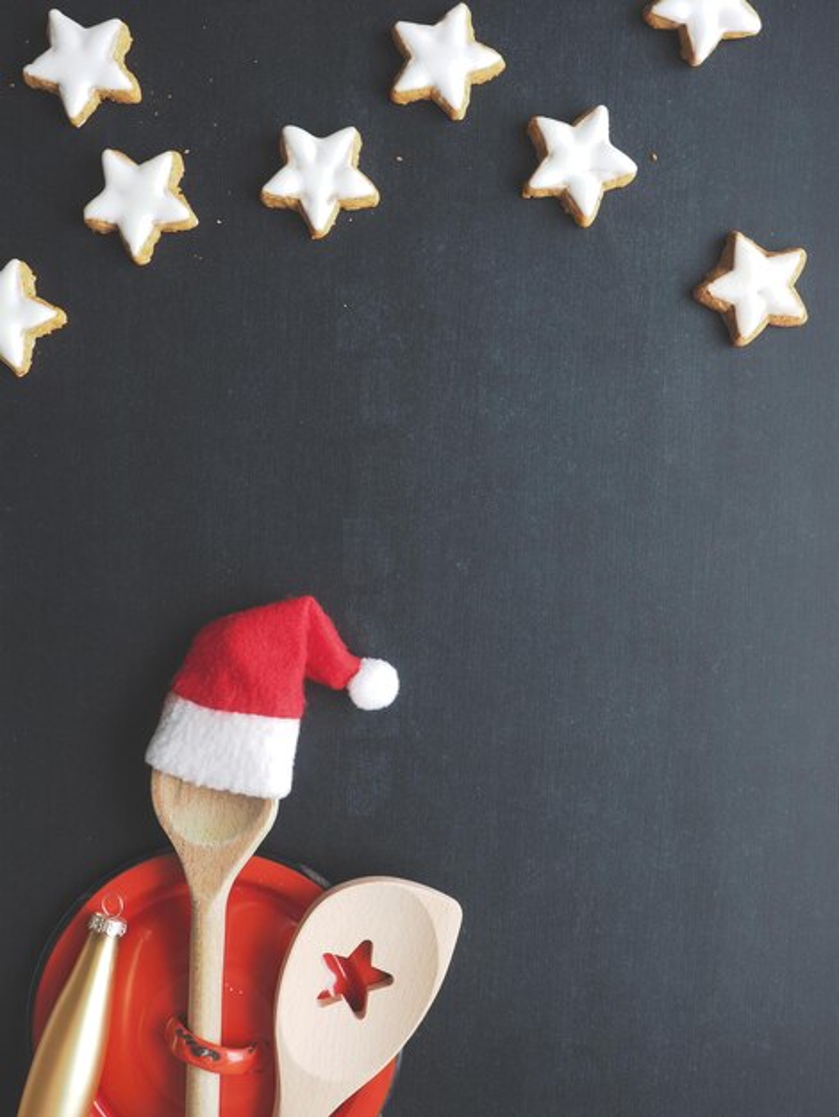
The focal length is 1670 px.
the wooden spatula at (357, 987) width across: 6.5 centimeters.
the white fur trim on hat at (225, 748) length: 6.0 centimeters.
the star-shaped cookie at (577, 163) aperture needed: 4.5 centimeters.
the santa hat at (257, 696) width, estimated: 7.8 centimeters.
